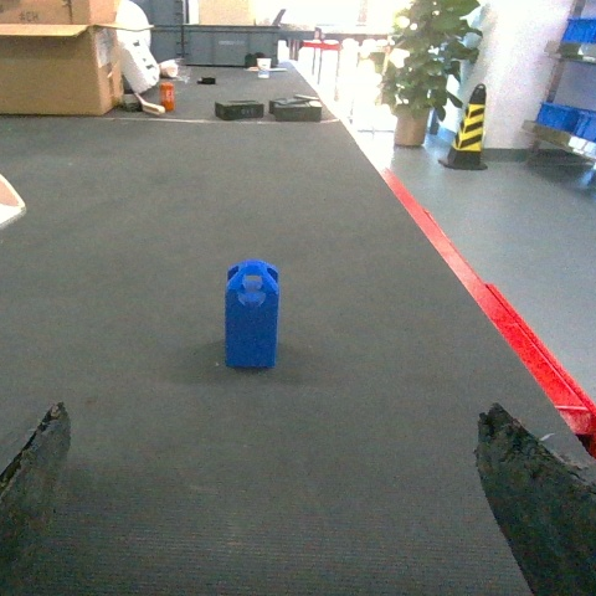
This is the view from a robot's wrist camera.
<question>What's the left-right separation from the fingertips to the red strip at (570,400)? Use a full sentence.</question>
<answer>Taken left-right from the claw, the red strip at (570,400) is located 288 millimeters right.</answer>
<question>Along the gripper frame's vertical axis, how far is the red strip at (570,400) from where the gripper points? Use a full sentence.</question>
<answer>The up/down move of the end effector in its own frame that lines it up with the red strip at (570,400) is 216 millimeters down.</answer>
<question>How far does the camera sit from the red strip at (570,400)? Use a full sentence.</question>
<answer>The estimated depth of the red strip at (570,400) from the camera is 428 millimeters.</answer>
